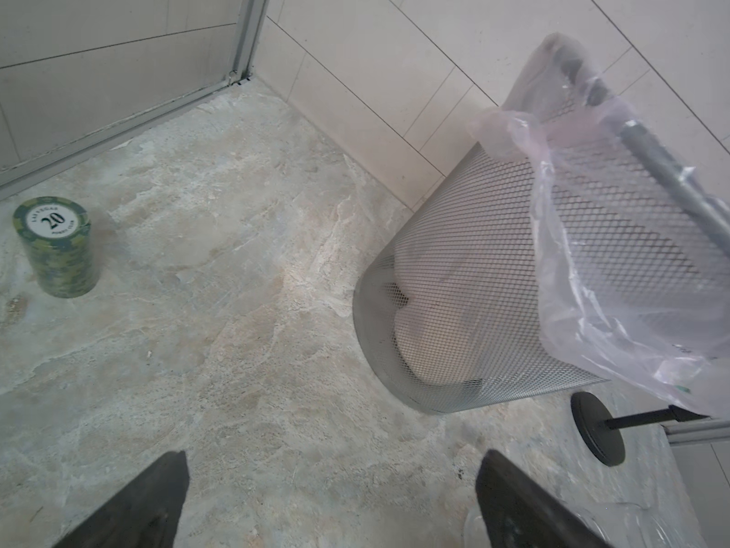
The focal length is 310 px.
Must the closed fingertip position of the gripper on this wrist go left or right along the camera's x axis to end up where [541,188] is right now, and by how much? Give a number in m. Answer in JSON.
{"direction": "right", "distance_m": 0.115}

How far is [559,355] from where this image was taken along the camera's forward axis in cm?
20.3

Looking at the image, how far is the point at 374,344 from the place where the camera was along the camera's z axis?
0.367 meters

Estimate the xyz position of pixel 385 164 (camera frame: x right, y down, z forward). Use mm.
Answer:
(35, -195, 603)

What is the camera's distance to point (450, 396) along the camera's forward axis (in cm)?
34.8

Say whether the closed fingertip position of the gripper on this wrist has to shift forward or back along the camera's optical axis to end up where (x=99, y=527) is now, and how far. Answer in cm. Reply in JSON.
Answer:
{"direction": "back", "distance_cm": 3.7}

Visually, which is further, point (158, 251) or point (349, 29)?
point (349, 29)

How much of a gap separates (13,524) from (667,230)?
0.386 meters

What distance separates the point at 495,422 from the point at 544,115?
13.92 inches

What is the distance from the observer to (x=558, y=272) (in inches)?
7.77

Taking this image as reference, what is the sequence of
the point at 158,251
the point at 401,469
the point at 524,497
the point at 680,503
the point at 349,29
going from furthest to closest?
the point at 680,503 > the point at 349,29 > the point at 401,469 > the point at 158,251 > the point at 524,497

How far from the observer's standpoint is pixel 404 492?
29.8 centimetres

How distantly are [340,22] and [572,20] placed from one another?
1.066ft

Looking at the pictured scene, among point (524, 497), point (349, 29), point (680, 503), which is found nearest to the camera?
point (524, 497)

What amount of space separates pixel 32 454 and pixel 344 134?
1.863 ft

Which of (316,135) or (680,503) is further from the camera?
(680,503)

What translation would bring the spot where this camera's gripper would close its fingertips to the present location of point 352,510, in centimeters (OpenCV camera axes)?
(-0.1, 14.1, 16.9)

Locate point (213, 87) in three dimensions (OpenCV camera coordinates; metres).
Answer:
(-0.237, -0.270, 0.463)

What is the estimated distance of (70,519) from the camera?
0.162 m

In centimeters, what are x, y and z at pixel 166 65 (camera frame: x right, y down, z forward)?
(-25.5, -24.9, 37.6)

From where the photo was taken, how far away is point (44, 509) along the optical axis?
6.21 inches

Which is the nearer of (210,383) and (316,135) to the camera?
(210,383)

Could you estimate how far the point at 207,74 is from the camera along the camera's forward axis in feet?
1.458

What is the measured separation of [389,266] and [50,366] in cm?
34.5

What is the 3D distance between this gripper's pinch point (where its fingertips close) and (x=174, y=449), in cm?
18.9

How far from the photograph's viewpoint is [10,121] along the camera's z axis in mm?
247

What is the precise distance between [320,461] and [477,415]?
9.15 inches
